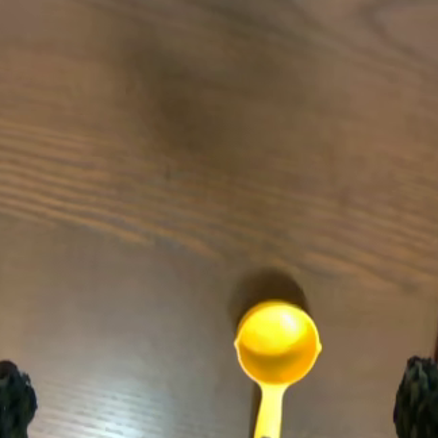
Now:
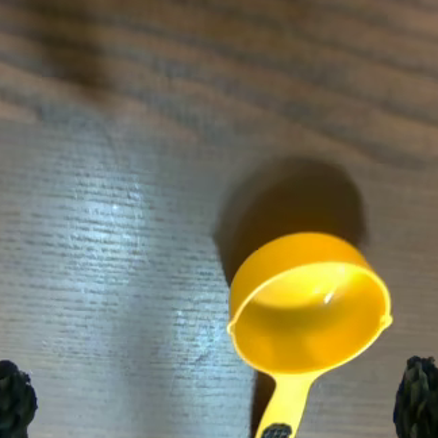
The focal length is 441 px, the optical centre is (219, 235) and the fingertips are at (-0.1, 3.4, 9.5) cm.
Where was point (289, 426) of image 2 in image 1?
out of view
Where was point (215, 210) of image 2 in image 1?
[228, 293]
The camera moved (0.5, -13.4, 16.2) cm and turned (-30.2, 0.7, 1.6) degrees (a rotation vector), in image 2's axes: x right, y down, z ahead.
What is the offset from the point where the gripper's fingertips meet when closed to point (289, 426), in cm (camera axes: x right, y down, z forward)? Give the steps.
Match in image 1: out of view, so can't triangulate
Depth ≈ 22.6 cm
Right of the camera ≈ 3.7 cm
Down from the camera ≈ 9.9 cm
From the fingertips = (right, down, depth) - fingertips = (3.7, 9.9, 22.6) - (-0.1, 3.4, 9.5) = (3.8, 6.5, 13.1) cm
Between the fingers? no
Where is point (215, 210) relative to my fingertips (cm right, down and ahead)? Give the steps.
Match in image 1: (228, 293)
Lens distortion: small
Without the rotation = (228, 293) rotated by (30.2, -0.7, -1.6) degrees = (221, 50)
Disparity in y = 50 - 210 = -160 px
Pixels from centre = 50 - 235 = -185 px
Depth = (focal length * move down - pixels from centre * move ahead) / disparity = (441 * (-13.4) - (-185) * 16.2) / (-160) = (-5909.4 - (-2997)) / (-160) = -2912.4 / (-160) = 18.2 cm
Right of the camera = (x - centre x) * depth / focal length = (215 - 219) * 18.2 / 441 = -0.2 cm
Down from the camera = (y - centre y) * depth / focal length = (210 - 235) * 18.2 / 441 = -1.0 cm
From the fingertips = (right, down, depth) - fingertips = (-0.2, -1.0, 18.2) - (-0.1, 3.4, 9.5) = (-0.1, -4.4, 8.7) cm
Between the fingers? no
